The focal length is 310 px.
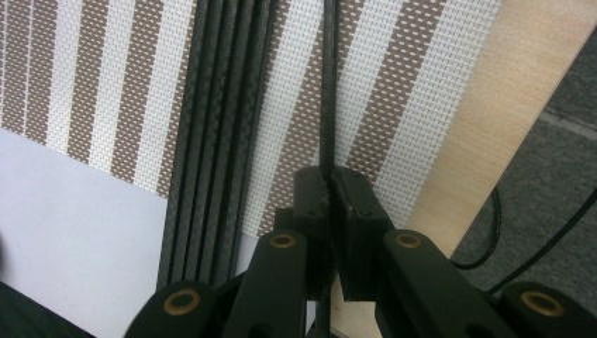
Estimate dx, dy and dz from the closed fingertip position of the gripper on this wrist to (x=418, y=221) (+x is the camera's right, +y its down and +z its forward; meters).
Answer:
(0.040, 0.015, 0.011)

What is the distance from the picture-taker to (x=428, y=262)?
2.42 inches

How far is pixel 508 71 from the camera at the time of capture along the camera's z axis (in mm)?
105

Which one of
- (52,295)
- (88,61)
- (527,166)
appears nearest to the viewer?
(88,61)

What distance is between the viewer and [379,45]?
9.7 centimetres

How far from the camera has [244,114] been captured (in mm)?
109

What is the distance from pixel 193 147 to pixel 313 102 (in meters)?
0.047

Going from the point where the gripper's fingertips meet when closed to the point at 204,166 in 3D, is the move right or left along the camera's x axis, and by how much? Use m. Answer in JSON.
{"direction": "left", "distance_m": 0.043}

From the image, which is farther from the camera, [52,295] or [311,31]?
[52,295]

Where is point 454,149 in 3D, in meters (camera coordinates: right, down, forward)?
(0.059, -0.007, 0.115)

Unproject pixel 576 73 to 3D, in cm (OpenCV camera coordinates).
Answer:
(54.7, -18.7, 59.7)

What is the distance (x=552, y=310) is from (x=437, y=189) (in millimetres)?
71

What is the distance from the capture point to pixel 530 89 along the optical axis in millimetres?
105

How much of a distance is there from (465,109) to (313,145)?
5.7 cm

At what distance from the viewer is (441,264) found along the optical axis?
6.1cm

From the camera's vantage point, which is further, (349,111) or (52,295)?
(52,295)

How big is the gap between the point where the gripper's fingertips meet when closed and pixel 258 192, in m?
0.024

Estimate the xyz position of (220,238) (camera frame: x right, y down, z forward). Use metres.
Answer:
(-0.030, 0.027, 0.120)

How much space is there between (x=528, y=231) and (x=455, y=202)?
728 millimetres

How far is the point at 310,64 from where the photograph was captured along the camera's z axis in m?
0.102

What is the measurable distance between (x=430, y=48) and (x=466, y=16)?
0.013 metres

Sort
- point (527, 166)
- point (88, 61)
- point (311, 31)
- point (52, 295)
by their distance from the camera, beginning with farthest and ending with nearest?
point (527, 166), point (52, 295), point (88, 61), point (311, 31)

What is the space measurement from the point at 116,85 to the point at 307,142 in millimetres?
80

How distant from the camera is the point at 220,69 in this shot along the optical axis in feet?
0.347

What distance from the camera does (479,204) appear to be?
0.384ft

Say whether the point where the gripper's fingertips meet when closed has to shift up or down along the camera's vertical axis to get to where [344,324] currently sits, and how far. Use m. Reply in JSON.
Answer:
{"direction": "down", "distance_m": 0.064}

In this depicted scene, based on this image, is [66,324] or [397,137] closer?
[397,137]
